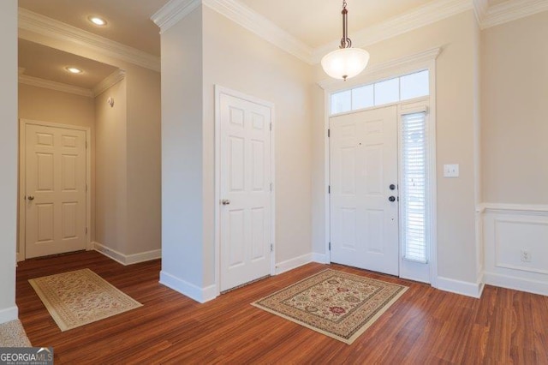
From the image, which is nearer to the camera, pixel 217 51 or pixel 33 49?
pixel 217 51

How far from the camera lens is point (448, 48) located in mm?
3043

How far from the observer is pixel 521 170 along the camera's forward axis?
3039 mm

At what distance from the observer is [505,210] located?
123 inches

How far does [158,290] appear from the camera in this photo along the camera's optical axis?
3.07 m

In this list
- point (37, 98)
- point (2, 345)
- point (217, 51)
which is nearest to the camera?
point (2, 345)

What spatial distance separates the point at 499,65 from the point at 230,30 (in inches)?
118

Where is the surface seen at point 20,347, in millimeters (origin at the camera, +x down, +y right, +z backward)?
(1113, -1715, -1908)

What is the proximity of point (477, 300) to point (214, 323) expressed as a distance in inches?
99.0

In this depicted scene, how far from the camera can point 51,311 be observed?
255cm

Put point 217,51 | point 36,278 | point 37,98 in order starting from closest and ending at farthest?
point 217,51 < point 36,278 < point 37,98

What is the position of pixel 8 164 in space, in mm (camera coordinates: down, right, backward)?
(-141, -2123, -2264)

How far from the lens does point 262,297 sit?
2865 mm

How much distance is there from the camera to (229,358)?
189 centimetres

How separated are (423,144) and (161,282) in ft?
11.2

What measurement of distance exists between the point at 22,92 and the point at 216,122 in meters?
3.72

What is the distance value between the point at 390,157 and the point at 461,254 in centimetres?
128

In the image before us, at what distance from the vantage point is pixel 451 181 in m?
3.01

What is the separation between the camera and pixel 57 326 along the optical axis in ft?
7.48

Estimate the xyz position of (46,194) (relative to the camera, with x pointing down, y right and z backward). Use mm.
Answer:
(202, -3690, -4586)

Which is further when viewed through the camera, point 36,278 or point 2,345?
point 36,278

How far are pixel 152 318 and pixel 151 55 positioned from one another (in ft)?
12.0

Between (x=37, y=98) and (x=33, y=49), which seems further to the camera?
(x=37, y=98)
